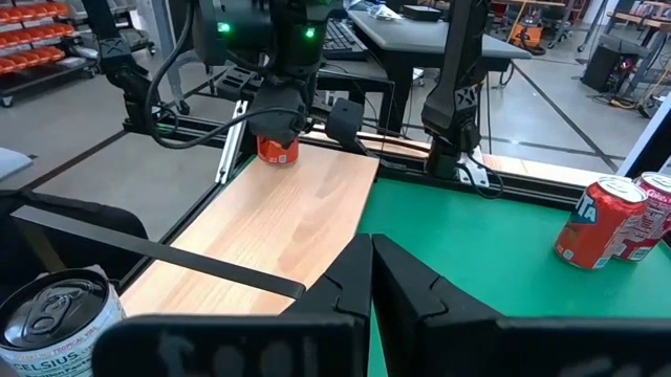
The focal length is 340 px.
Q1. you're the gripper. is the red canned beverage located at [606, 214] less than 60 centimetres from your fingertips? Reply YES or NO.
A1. YES

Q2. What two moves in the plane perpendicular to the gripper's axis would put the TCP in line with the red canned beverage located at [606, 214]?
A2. right by 32.2 centimetres; down by 11.9 centimetres

